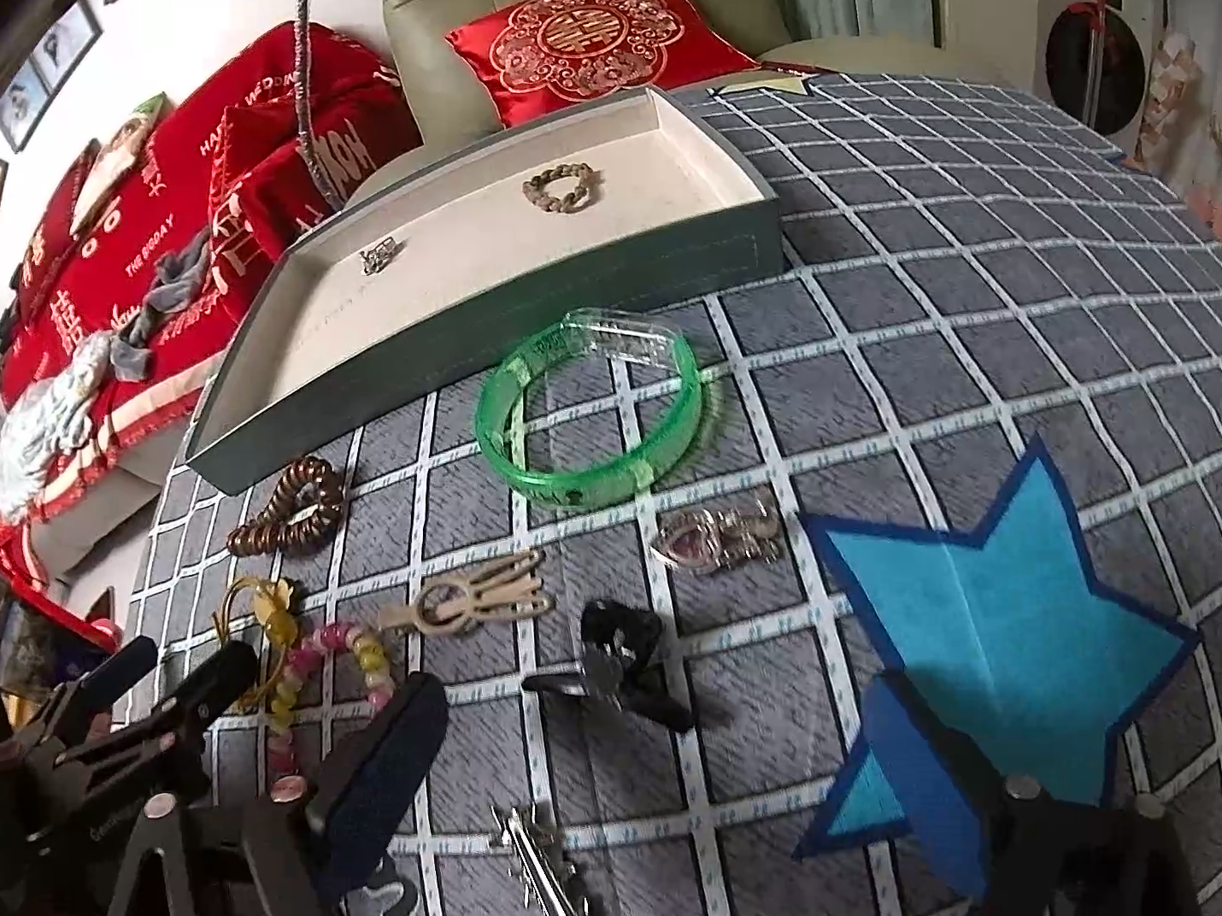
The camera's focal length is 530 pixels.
If the image centre were the origin and the x-axis pointed left, would the blue star's x value be negative or positive?
Answer:
negative
If the two objects were slid sideways until they lined up along the camera's line of sight, which would be blocked from view, the silver clip at [564, 913] or the beige clip at [470, 602]?
Answer:
the beige clip
Sorting items by how far they are from the camera, farthest first, does the silver clip at [564, 913] come after the beige clip at [470, 602]?
Answer:
yes
Suppose I rotate this shot 90° clockwise to make it portrait. Will the silver clip at [564, 913] sit higher or lower in the frame than the blue star?
Answer:
higher
To stack the heart pendant on top of the beige clip at [470, 602], which way across the picture must the heart pendant be moved, right or left?
Answer:
left
Scanning the photo from the right edge inward, does the heart pendant show up earlier than the beige clip at [470, 602]?
Answer:
yes
